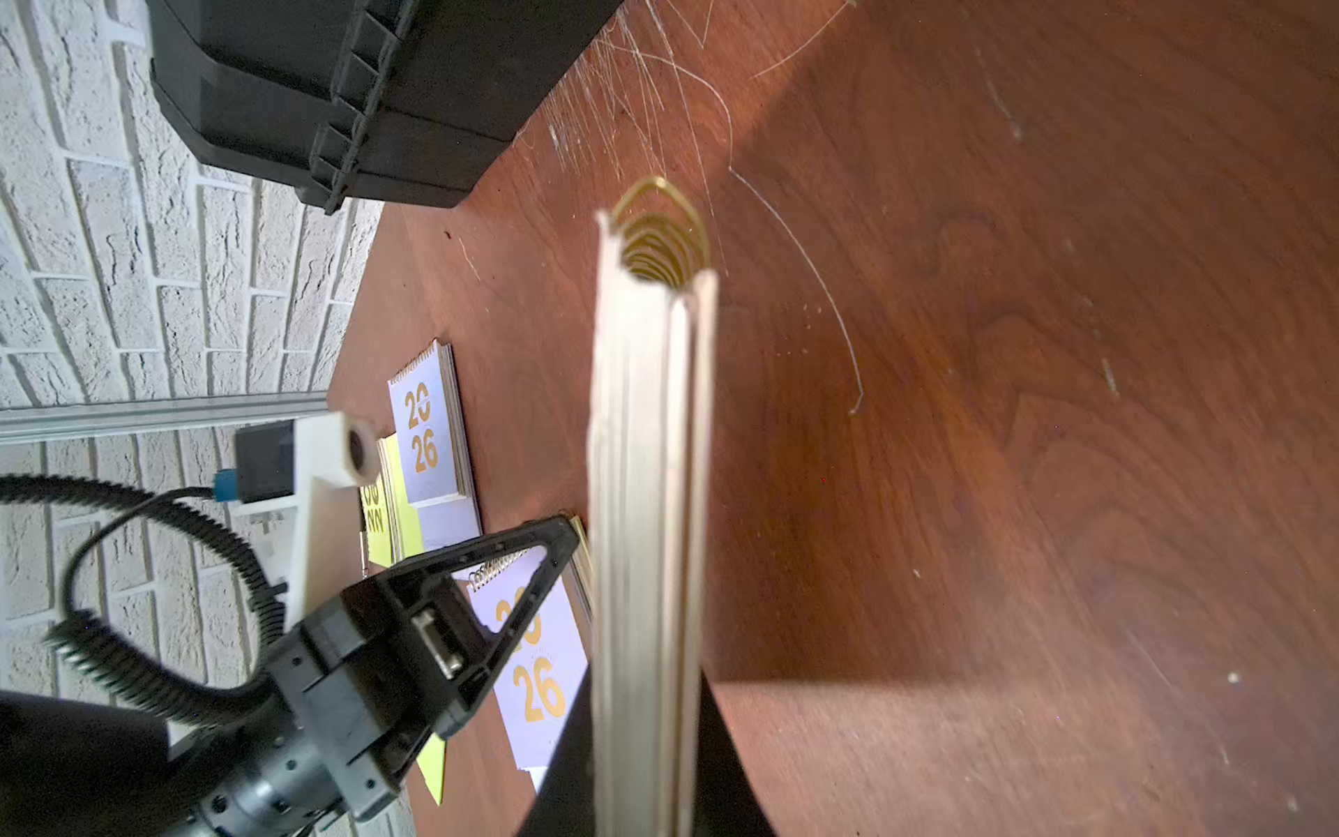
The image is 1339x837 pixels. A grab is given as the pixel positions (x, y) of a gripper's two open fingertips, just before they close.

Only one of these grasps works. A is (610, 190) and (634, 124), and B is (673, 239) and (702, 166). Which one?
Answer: B

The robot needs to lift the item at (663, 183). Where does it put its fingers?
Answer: [[672, 227], [697, 169]]

